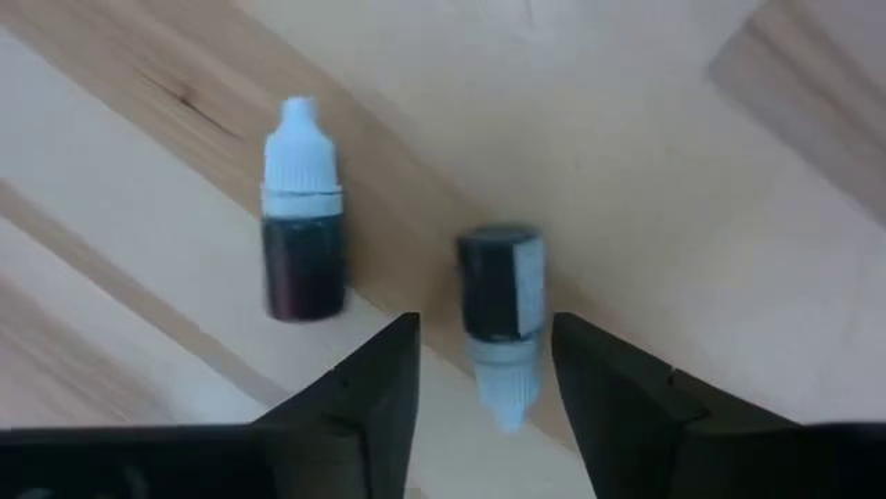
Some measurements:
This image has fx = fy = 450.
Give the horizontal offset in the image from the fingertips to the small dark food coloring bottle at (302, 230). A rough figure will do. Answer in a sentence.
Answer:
Measured sideways from the fingers, the position of the small dark food coloring bottle at (302, 230) is 4 cm left.
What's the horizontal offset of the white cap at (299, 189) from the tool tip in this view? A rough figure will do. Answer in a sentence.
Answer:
Taken left-right from the claw, the white cap at (299, 189) is located 4 cm left.
